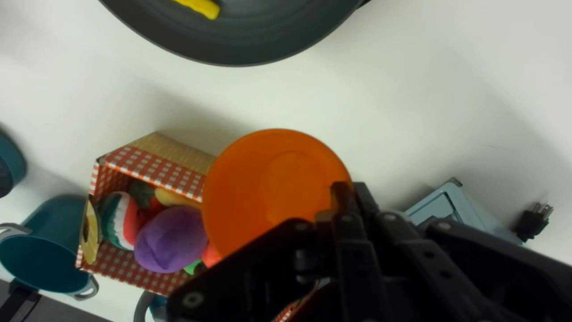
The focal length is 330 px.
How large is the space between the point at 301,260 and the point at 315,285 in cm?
1.8

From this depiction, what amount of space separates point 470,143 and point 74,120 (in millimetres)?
460

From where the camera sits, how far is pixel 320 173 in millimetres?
184

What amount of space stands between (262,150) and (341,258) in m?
0.099

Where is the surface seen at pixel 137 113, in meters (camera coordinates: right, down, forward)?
(-0.170, -0.055, 0.373)

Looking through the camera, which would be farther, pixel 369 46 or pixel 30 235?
pixel 30 235

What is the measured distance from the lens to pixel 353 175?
0.413 metres

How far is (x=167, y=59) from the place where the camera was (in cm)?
33.6

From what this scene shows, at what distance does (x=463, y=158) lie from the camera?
391mm

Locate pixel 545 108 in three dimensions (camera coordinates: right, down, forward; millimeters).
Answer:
(276, -57, 350)

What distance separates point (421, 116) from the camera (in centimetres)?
36.2

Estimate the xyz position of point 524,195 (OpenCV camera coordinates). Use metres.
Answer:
(0.302, 0.043, 0.417)

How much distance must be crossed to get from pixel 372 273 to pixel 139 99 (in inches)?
13.61

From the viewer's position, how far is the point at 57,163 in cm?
42.1

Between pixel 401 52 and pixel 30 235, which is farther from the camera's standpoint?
pixel 30 235

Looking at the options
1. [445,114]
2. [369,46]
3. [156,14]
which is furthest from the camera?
[445,114]

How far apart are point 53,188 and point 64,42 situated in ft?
0.710

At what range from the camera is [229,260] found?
0.102 meters

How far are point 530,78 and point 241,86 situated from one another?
29.6cm

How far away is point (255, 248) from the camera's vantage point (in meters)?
0.107

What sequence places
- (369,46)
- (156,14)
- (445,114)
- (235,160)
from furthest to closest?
(445,114) → (369,46) → (156,14) → (235,160)

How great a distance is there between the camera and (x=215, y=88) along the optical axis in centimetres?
35.4

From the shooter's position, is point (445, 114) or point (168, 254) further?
point (445, 114)
